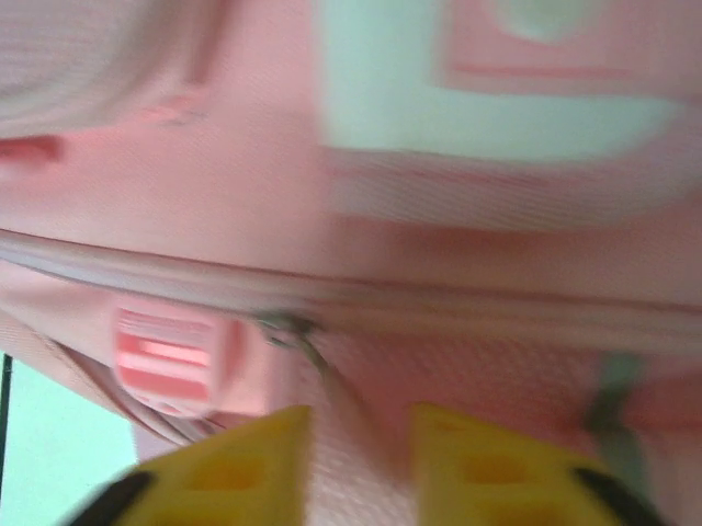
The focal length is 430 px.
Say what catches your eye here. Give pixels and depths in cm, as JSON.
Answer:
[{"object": "pink buckle", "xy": [170, 356], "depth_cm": 11.8}, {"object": "zip slider", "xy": [289, 327], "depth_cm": 11.4}]

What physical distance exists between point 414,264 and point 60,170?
0.360 ft

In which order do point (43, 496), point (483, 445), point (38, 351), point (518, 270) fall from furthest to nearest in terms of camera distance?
point (43, 496), point (38, 351), point (518, 270), point (483, 445)

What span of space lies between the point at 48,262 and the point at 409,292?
0.106 metres

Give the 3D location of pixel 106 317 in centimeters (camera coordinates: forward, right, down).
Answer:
(12.5, -7.1, 1.4)

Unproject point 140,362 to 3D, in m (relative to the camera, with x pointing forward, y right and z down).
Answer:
(0.120, -0.058, 0.026)

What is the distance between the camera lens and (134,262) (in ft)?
0.401

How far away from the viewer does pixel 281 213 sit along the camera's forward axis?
0.380ft

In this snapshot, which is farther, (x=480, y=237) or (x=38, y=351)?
(x=38, y=351)

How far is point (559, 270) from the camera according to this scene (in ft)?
0.331

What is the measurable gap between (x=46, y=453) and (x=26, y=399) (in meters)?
0.022

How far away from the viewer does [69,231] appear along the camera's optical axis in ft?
0.425

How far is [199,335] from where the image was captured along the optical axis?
0.117 metres

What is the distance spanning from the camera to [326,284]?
4.40 inches

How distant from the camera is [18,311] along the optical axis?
0.134 metres

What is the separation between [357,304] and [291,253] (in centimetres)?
2.2

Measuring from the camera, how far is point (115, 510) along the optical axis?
0.064 m

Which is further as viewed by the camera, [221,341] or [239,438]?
[221,341]
